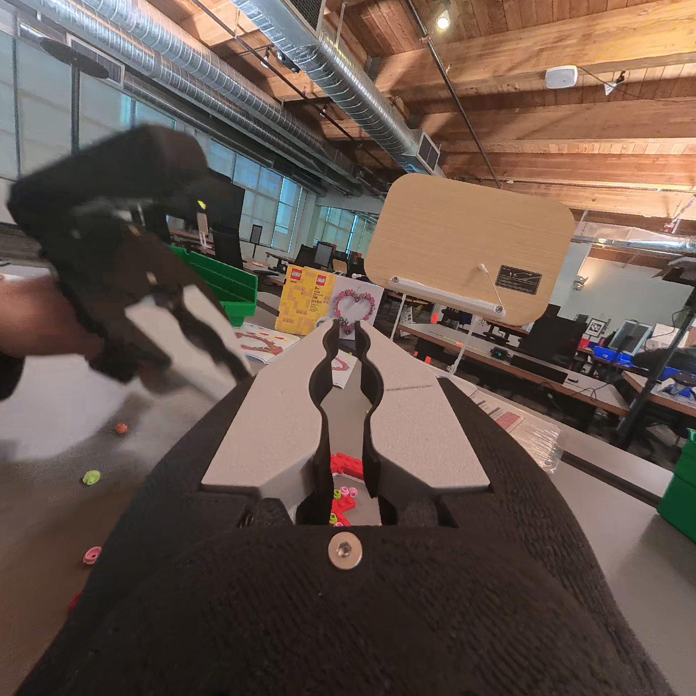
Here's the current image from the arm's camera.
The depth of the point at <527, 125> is 379 centimeters.
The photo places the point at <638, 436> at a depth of 286 centimeters.
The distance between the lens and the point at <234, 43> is 400 centimeters.
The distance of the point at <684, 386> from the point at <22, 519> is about 205 centimeters.
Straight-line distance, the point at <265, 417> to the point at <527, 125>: 526 centimeters.
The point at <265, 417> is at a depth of 8 centimeters.
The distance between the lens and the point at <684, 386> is 132 centimeters.
